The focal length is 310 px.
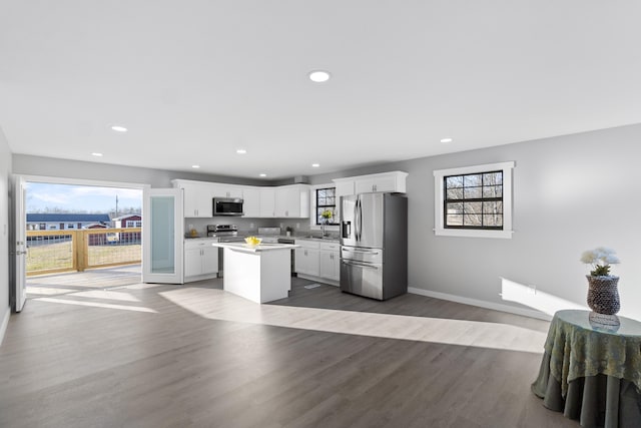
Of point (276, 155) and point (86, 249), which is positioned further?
point (86, 249)

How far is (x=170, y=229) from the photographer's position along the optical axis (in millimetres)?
6617

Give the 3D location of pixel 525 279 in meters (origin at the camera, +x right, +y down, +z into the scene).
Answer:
(2.84, 0.90, 4.32)

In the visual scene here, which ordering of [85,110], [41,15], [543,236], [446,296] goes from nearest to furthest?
[41,15], [85,110], [543,236], [446,296]

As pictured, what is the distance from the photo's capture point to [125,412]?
2164 mm

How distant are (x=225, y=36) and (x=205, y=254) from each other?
18.8 ft

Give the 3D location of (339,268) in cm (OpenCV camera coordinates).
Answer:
(36, 106, 612)

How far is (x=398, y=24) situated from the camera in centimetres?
170

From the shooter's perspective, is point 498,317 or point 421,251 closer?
point 498,317

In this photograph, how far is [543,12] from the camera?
1619 millimetres

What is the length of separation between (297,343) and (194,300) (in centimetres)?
251

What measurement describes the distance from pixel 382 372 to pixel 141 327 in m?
2.94

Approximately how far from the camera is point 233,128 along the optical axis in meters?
3.68

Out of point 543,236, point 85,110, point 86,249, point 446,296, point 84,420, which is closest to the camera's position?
point 84,420

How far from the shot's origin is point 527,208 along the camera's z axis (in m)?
4.27

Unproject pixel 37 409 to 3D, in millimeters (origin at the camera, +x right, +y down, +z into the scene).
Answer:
(-1992, 1375, 2195)

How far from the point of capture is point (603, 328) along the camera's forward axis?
212cm

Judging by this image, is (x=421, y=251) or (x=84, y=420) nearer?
(x=84, y=420)

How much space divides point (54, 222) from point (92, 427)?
7847 millimetres

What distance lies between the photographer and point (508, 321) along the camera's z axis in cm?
408

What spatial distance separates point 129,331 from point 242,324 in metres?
1.30

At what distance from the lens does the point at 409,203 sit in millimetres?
5551

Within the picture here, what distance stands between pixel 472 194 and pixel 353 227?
1977 millimetres
